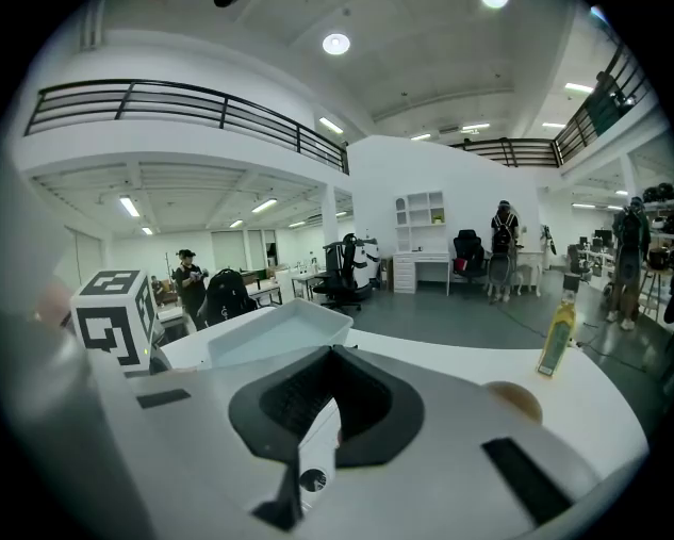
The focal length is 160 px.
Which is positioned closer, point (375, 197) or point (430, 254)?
point (430, 254)

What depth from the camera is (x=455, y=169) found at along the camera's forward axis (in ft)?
7.695

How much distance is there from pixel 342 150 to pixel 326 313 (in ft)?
15.875

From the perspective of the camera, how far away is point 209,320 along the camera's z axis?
40.36 inches

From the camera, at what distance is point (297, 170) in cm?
257.2

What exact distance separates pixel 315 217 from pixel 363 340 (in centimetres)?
573.4

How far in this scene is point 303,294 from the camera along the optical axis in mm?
4090

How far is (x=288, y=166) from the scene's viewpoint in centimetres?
241.2

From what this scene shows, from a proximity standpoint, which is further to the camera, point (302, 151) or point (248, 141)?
point (302, 151)

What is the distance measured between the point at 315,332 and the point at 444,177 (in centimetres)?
357.9

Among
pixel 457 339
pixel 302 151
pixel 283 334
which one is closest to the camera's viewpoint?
pixel 283 334

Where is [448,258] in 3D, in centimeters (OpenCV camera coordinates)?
(192.2, -19.8, 243.9)

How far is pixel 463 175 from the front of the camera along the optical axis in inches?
89.99

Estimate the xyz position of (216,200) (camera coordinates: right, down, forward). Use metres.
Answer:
(-3.144, -1.807, 3.417)

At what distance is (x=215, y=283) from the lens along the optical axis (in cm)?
107.1

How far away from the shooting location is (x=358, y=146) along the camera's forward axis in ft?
10.976

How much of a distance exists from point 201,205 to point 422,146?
550.0 cm

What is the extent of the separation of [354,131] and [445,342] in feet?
21.390

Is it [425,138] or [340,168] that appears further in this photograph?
[425,138]

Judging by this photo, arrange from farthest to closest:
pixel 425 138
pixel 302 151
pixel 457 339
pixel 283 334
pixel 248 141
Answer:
pixel 425 138 → pixel 302 151 → pixel 248 141 → pixel 457 339 → pixel 283 334

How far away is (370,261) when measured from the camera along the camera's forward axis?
3181 millimetres

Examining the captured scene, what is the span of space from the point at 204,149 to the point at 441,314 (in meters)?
3.878

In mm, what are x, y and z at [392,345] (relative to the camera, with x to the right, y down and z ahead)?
(148, 203, 396)
